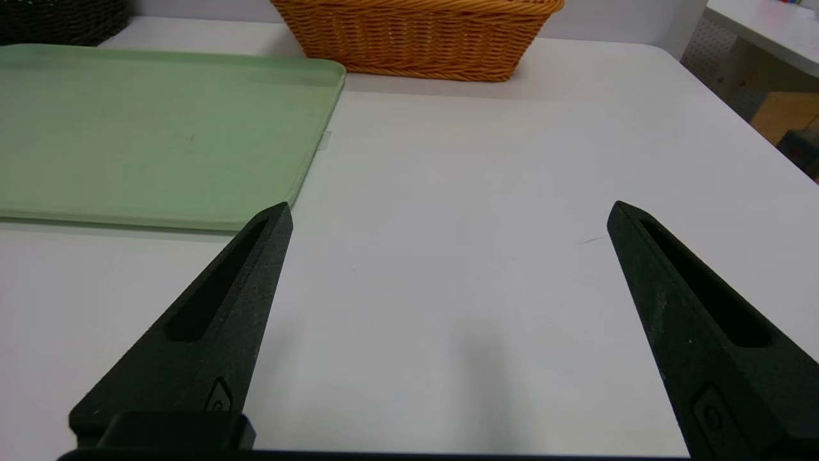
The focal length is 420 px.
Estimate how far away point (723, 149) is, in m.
0.358
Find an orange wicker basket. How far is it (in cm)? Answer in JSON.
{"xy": [430, 39], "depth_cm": 40.9}
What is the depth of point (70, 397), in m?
0.179
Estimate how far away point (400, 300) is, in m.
0.225
